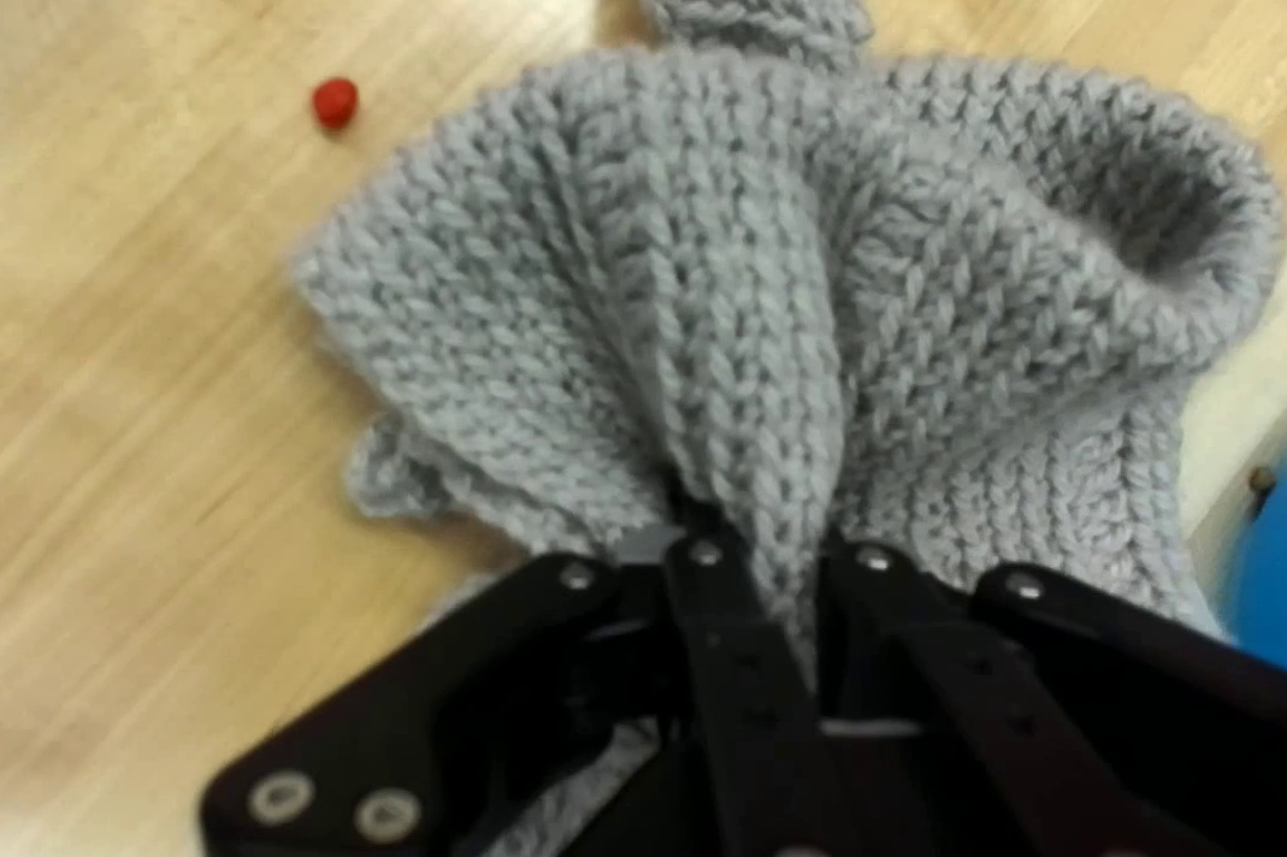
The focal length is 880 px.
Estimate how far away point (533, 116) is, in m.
0.130
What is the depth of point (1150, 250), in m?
0.159
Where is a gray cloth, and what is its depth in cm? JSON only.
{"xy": [520, 315], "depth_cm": 14.1}
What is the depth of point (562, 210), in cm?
13.4
